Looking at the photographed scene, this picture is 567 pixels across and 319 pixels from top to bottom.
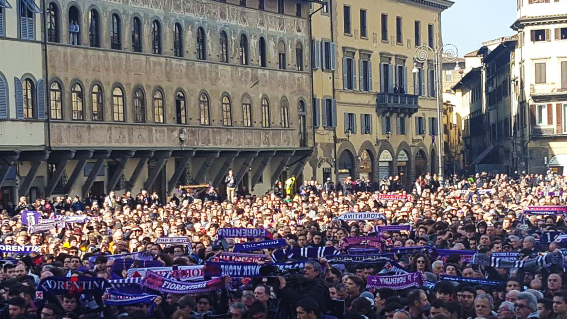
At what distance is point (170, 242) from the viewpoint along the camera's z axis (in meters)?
21.4

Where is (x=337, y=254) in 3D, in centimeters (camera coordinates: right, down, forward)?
(79, 140, 1788)

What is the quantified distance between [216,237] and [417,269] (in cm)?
734

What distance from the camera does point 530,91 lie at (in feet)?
255

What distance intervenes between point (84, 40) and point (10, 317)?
31554mm

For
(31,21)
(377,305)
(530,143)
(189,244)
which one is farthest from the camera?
(530,143)

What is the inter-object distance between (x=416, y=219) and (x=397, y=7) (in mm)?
41244

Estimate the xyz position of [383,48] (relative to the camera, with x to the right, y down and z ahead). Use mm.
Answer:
(5475, -6067, 66354)

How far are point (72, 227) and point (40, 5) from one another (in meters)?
16.7

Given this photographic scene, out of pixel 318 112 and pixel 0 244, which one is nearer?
pixel 0 244

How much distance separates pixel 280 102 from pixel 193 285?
4198 centimetres

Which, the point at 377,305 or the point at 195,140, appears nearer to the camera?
the point at 377,305

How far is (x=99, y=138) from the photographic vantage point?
4462 cm

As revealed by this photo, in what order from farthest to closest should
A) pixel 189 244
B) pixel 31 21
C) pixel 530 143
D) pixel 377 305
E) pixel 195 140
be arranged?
pixel 530 143
pixel 195 140
pixel 31 21
pixel 189 244
pixel 377 305

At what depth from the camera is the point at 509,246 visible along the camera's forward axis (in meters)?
18.5

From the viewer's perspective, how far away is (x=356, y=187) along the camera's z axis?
56.8m

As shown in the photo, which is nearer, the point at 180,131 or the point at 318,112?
the point at 180,131

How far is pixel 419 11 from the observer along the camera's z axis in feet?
228

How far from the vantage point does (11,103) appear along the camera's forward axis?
136 ft

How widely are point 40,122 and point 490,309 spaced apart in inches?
1257

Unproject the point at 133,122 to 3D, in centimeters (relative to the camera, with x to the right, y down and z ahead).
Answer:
(-574, -142, 4643)

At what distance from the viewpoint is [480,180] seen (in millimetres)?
61701

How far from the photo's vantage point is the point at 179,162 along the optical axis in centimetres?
4991
